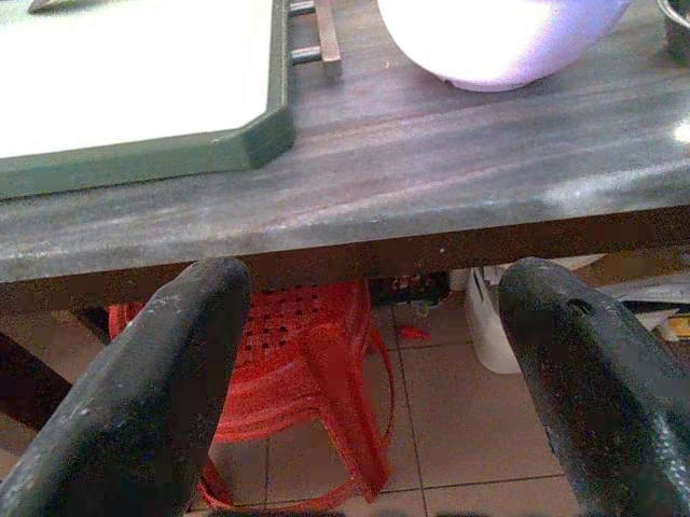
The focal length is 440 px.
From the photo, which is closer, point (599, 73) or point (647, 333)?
point (647, 333)

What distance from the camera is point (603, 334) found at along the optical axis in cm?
6.9

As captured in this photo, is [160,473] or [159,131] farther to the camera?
[159,131]

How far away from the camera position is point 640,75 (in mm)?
244

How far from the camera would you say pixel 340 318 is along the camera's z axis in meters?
0.475

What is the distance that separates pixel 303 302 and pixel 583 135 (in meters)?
0.335

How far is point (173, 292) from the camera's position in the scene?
0.258ft

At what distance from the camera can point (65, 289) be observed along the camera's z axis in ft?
0.680

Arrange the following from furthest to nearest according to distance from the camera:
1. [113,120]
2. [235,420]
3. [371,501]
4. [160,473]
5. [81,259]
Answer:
[371,501] > [235,420] > [113,120] > [81,259] > [160,473]

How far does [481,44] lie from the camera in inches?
8.01

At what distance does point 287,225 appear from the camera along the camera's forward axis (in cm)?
19.2

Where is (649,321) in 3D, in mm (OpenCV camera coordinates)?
(525, 103, 744)

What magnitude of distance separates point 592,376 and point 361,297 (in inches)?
17.54

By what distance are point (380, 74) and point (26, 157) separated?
0.654 feet

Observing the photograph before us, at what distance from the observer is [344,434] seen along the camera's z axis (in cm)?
58.2

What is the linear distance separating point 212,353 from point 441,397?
0.858 m

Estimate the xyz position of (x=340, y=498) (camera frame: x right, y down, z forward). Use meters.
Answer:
(-0.011, 0.404, 0.739)

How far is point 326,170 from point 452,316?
81.9 centimetres

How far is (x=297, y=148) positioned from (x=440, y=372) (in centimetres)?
76.4

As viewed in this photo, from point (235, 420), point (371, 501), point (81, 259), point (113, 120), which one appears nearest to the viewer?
point (81, 259)

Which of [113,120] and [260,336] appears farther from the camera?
[260,336]

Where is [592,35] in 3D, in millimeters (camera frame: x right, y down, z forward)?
(117, -108, 203)

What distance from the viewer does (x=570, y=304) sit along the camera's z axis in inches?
3.07
